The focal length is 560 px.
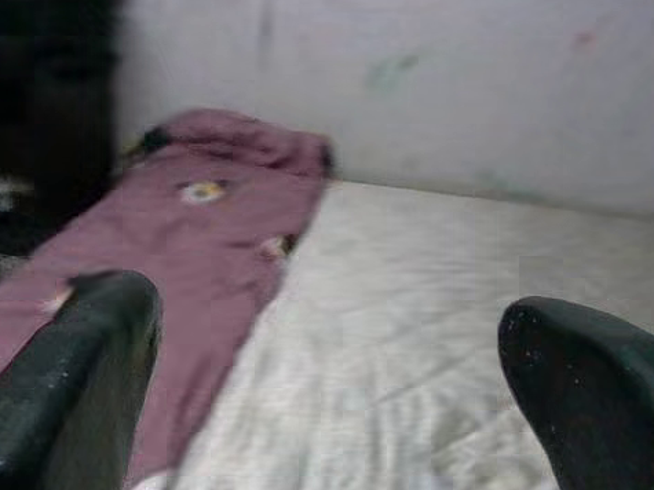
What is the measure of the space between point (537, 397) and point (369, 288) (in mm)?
864

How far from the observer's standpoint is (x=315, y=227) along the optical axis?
116.2 centimetres

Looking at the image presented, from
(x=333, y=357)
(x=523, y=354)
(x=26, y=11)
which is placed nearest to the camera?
(x=523, y=354)

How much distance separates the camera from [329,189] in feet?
4.50

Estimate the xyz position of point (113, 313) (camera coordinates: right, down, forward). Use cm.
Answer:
(-3.1, 1.0, 8.0)

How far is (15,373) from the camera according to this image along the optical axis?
0.208 feet

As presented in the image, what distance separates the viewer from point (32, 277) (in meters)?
0.86

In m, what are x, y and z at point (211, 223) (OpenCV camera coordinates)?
(-0.221, -0.040, 1.065)

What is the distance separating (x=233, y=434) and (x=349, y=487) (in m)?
0.14

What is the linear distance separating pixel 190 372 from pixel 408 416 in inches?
10.67

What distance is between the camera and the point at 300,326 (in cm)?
83.4

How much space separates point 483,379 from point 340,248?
0.41 meters

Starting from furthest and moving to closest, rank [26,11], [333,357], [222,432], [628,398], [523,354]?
[26,11] > [333,357] > [222,432] > [523,354] > [628,398]

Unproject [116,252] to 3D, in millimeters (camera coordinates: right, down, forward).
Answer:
(-359, 13, 942)

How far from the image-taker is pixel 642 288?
104.9cm

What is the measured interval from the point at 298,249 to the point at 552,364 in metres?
0.98

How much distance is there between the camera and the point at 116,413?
0.251 feet

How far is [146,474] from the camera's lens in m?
0.53

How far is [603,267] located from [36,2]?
45.79 inches

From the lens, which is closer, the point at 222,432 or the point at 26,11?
the point at 222,432

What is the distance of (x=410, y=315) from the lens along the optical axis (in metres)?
0.89

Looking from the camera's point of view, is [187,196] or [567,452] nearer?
[567,452]

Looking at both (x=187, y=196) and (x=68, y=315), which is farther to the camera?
(x=187, y=196)
